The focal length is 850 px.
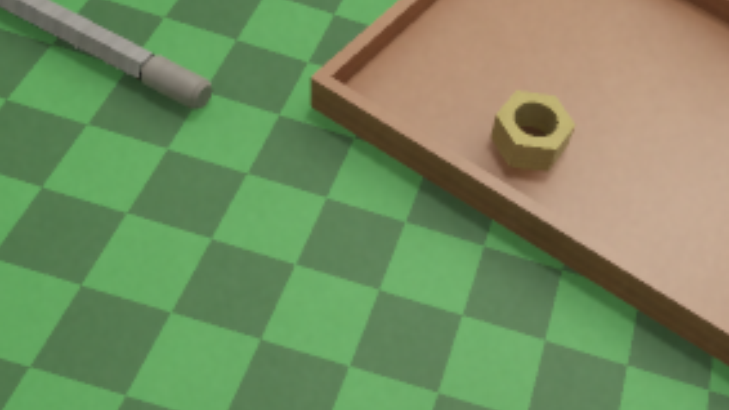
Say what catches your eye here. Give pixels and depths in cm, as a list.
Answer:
- tray (660,140): 19.9 cm
- nut (537,117): 19.7 cm

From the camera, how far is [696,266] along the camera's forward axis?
17.9 cm

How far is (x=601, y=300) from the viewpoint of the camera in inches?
6.96

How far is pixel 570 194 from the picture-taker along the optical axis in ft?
0.620

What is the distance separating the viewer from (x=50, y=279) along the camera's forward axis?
0.176 meters

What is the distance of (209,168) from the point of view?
0.193 meters

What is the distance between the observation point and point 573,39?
0.217 m
